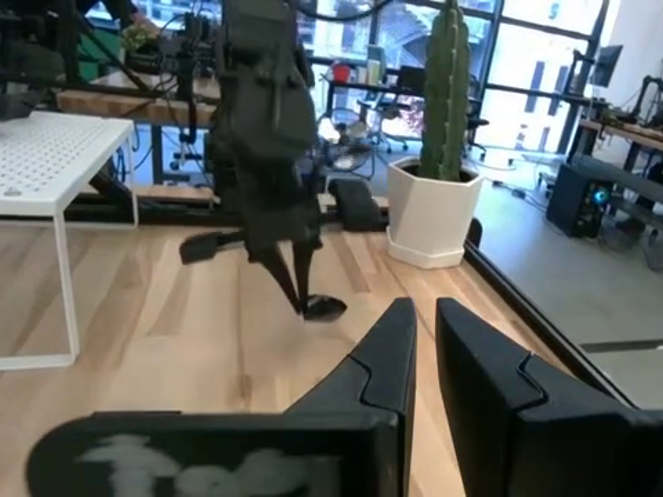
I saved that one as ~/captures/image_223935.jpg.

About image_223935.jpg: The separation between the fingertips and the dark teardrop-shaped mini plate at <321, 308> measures 40.9cm.
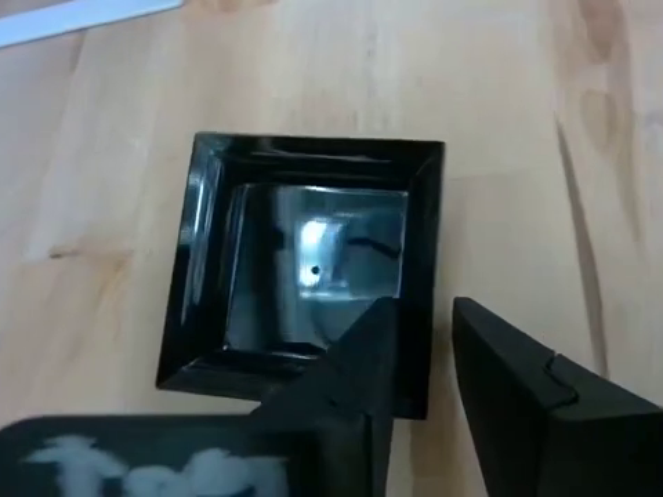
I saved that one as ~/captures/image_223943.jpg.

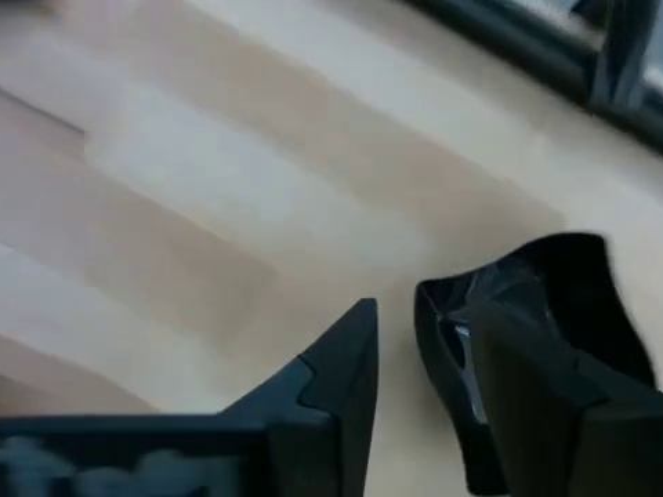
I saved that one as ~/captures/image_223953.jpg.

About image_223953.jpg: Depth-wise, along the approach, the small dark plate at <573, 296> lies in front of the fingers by 6.7cm.
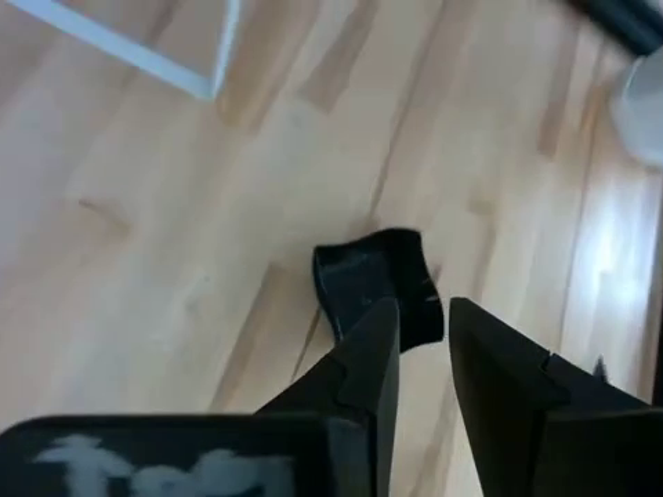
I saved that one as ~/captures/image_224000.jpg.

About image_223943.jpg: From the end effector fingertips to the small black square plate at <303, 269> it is 3.6cm.
